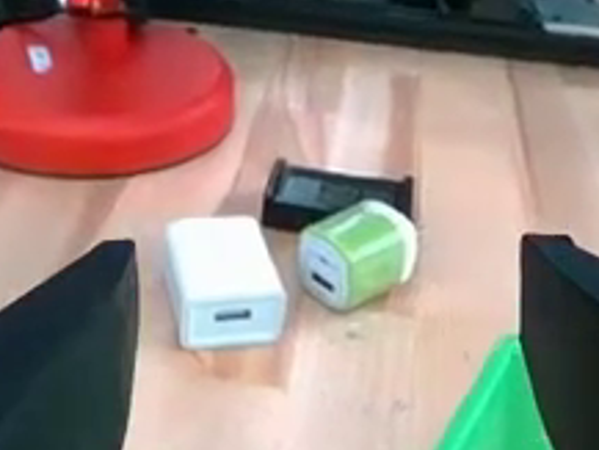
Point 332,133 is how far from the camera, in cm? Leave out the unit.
46.4
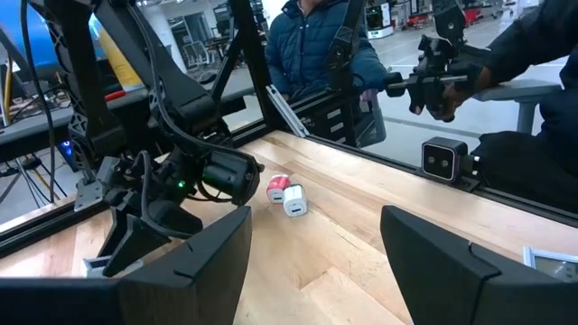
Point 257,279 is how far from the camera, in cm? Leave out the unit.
30.9
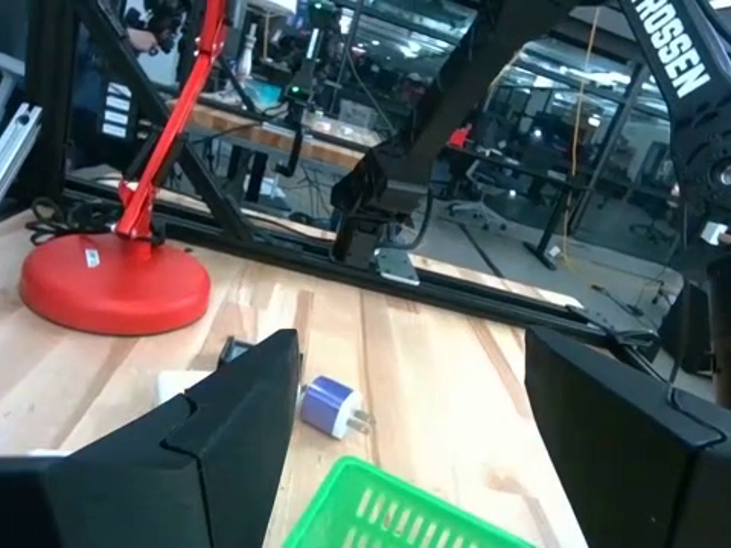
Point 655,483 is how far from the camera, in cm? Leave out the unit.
6.4
